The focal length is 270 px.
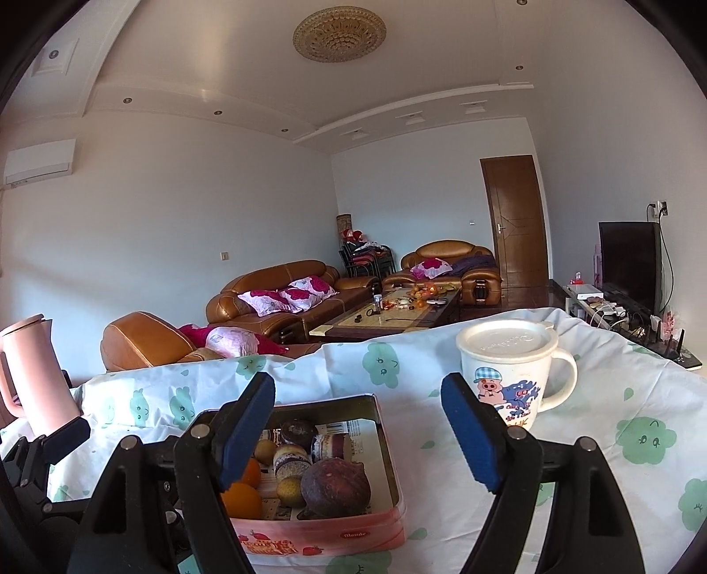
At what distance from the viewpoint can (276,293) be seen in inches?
104.30

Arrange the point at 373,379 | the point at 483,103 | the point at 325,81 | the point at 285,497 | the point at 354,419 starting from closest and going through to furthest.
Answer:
the point at 285,497 < the point at 354,419 < the point at 373,379 < the point at 325,81 < the point at 483,103

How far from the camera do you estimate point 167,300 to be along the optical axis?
2.112 m

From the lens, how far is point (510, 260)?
12.266 ft

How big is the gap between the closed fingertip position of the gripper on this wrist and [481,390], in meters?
0.136

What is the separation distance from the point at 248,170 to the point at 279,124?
2.727 ft

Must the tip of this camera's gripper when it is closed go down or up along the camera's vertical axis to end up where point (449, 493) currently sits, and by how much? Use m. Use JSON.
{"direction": "down", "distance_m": 0.112}

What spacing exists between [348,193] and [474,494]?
192.53 inches

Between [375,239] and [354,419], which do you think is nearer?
[354,419]

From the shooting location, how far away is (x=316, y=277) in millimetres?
3397

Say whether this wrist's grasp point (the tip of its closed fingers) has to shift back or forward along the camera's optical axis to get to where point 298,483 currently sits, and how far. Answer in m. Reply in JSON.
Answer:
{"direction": "forward", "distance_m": 0.045}

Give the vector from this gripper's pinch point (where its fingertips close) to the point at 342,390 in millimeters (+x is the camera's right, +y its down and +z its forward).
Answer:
(-18, 66, 180)

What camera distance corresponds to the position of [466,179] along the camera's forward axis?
3.702 m

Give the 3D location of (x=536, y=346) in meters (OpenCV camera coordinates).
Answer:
(0.158, 0.037, 0.199)

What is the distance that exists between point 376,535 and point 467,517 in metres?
0.071

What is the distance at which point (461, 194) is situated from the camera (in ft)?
12.468

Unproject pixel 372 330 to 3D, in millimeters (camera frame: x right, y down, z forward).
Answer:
(97, 154, 1614)

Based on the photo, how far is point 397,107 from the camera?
9.717 feet

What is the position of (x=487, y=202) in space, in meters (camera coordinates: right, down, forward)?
(2.043, -1.595, 3.666)

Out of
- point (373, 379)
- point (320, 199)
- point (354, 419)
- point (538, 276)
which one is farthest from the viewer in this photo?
point (320, 199)

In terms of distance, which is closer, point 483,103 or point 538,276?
point 483,103

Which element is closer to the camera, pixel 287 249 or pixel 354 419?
pixel 354 419

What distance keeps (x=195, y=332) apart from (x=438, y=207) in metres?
3.851

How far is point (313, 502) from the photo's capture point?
14.5 centimetres

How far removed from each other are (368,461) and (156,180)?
2937mm

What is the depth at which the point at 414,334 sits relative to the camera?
35.9cm

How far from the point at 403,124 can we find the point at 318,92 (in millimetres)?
1553
